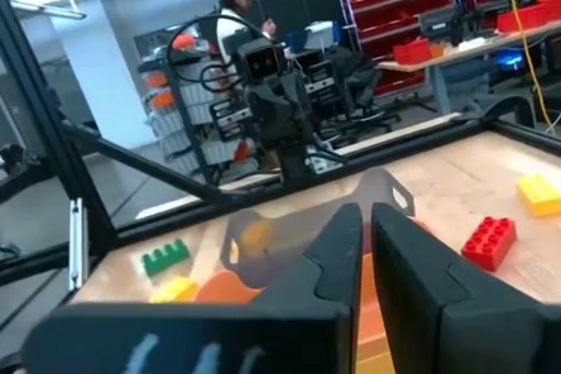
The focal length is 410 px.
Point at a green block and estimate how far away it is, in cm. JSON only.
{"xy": [168, 254], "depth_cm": 58.3}
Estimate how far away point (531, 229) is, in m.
0.427
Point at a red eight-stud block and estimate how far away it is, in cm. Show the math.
Location: (487, 248)
Opposite edges: (475, 231), (507, 250)
Size in pixels = √((507 − 475)² + (250 − 231)²) = 37 px
Real size ≈ 3.4 cm
Distance = focal length × real size / size in pixels = 410 × 3.4 / 37 = 37.7 cm
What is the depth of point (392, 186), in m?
0.463
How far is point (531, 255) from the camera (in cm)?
38.5
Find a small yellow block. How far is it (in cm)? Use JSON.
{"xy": [540, 195], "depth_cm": 44.7}
